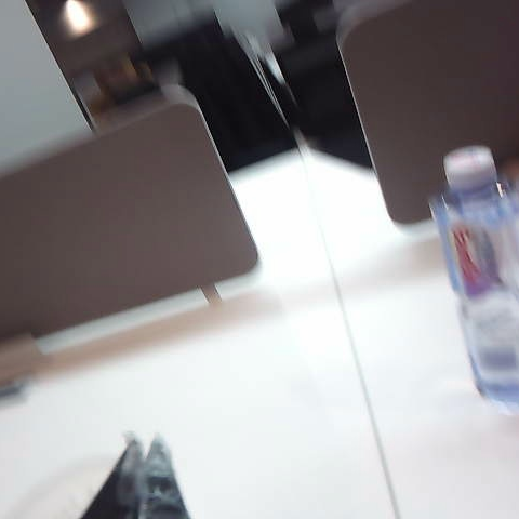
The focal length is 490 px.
The gripper tips — how far from the bottle at [481, 215]? Roughly is fine.
=> 35 cm
